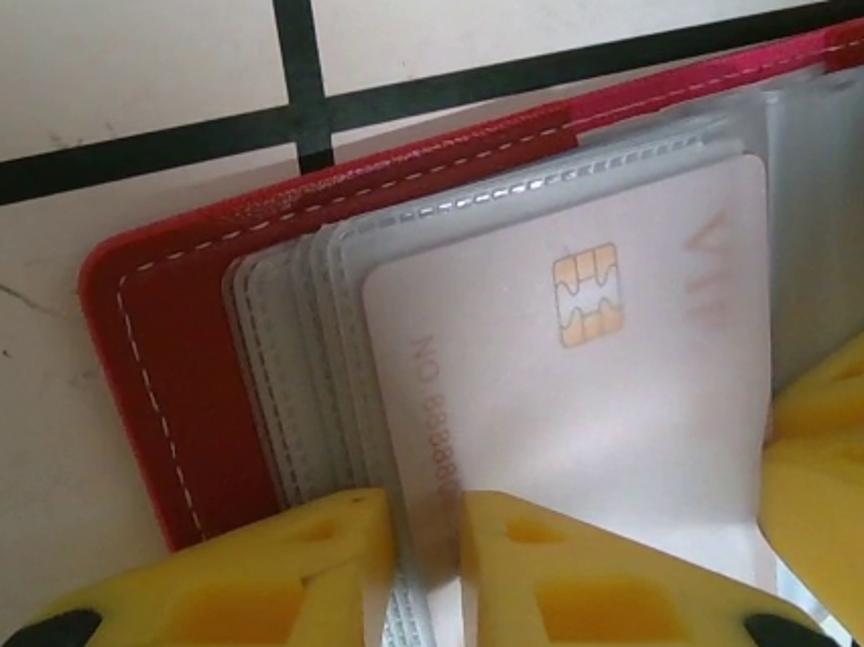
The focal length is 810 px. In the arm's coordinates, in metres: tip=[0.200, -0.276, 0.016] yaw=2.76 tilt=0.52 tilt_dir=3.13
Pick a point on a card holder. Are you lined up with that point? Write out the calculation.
Card holder: pixel (149, 332)
Going straight down, the gripper lands at: (421, 527)
Offset right in the picture ≈ -0.027 m
Offset up in the picture ≈ 0.028 m
Picture right, in the arm's axes = (cos(yaw), sin(yaw)) = (cos(2.76), sin(2.76)) = (-0.928, 0.372)
Picture up, in the arm's axes = (-sin(yaw), cos(yaw)) = (-0.372, -0.928)
Move = offset right × picture right + offset up × picture up = -0.027 × (-0.928, 0.372) + 0.028 × (-0.372, -0.928) = (0.015, -0.036) m
Goal = tip + move = (0.200, -0.276) + (0.015, -0.036) = (0.215, -0.312) m
Distance to move = √(0.015² + (-0.036)²) = 0.039 m
Lined up (within 0.02 m)? 0.039 ≥ 0.02, so no
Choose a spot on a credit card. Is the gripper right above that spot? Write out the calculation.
Credit card: pixel (576, 436)
Going straight down, the gripper lands at: (421, 527)
Offset right in the picture ≈ 0.021 m
Offset up in the picture ≈ 0.007 m
Picture right, in the arm's axes = (cos(yaw), sin(yaw)) = (cos(2.76), sin(2.76)) = (-0.928, 0.372)
Picture up, in the arm's axes = (-sin(yaw), cos(yaw)) = (-0.372, -0.928)
Move = offset right × picture right + offset up × picture up = 0.021 × (-0.928, 0.372) + 0.007 × (-0.372, -0.928) = (-0.022, 0.001) m
Goal = tip + move = (0.200, -0.276) + (-0.022, 0.001) = (0.178, -0.275) m
Distance to move = √((-0.022)² + 0.001²) = 0.022 m
Lined up (within 0.02 m)? 0.022 ≥ 0.02, so no
